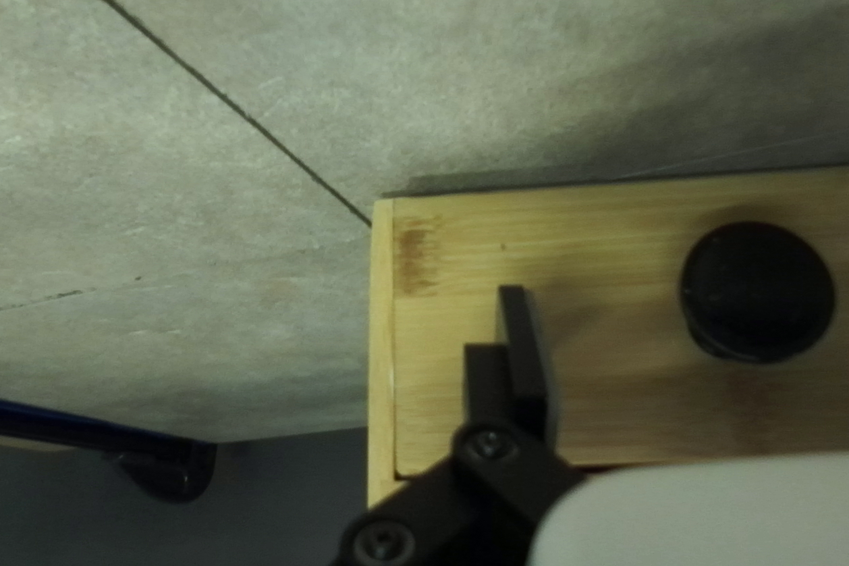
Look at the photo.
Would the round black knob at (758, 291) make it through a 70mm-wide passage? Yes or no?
yes
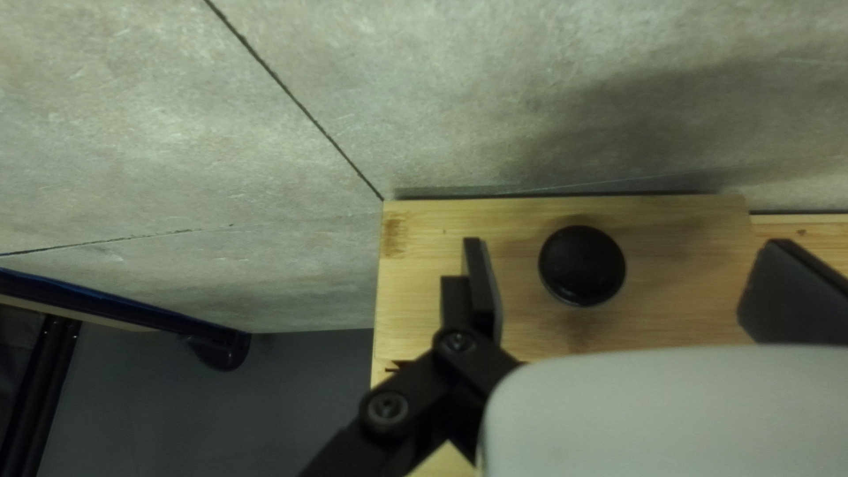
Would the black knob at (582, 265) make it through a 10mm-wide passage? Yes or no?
no
